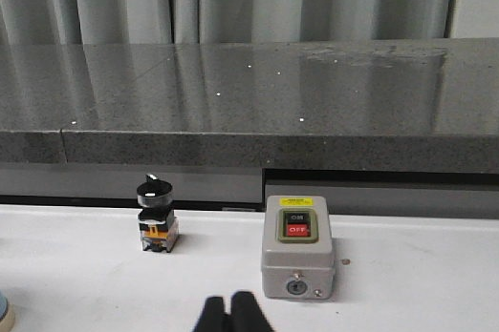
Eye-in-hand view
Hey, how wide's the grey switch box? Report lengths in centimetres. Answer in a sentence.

A gripper closing on the grey switch box needs an opening of about 6 centimeters.

